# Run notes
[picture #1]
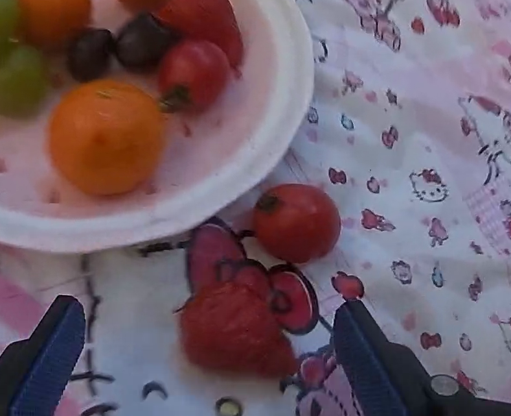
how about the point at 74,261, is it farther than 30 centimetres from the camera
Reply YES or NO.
NO
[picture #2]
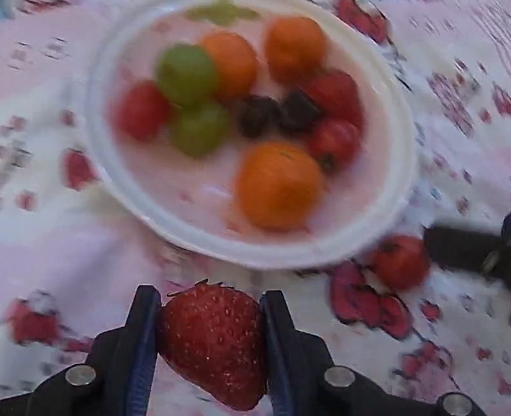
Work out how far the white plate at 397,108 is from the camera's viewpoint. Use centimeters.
24.2 centimetres
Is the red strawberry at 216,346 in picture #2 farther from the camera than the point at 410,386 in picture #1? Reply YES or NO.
YES
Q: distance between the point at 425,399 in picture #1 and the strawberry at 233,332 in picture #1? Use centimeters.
6.2 centimetres
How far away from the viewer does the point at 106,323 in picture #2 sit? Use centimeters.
15.7 centimetres
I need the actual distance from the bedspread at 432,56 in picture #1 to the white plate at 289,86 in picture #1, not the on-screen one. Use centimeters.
11.4 centimetres
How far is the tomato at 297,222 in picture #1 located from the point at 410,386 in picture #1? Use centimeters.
7.4 centimetres
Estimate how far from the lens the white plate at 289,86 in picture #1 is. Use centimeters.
16.5 centimetres
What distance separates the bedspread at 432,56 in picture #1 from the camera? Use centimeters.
21.4 centimetres
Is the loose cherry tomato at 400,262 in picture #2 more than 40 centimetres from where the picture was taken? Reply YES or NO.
NO
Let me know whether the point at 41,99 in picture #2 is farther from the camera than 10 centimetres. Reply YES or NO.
YES
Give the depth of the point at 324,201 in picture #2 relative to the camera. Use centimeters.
22.0 centimetres
